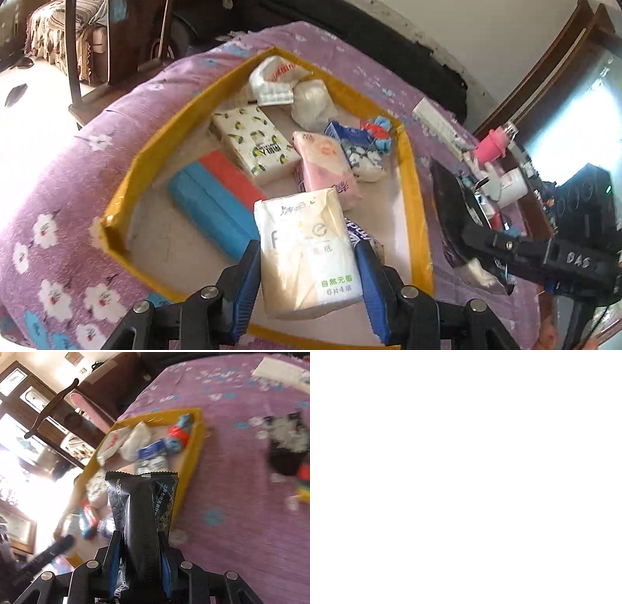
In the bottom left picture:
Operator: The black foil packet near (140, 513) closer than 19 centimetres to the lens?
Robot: Yep.
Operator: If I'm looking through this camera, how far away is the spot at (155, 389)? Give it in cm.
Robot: About 46.6 centimetres.
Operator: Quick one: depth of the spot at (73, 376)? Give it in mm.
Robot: About 1933 millimetres.
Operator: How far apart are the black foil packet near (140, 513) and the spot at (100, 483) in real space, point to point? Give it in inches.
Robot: About 7.8 inches.
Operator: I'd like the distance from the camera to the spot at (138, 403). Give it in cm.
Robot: About 45.5 centimetres.
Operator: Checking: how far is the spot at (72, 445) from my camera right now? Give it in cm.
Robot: About 202.0 centimetres.
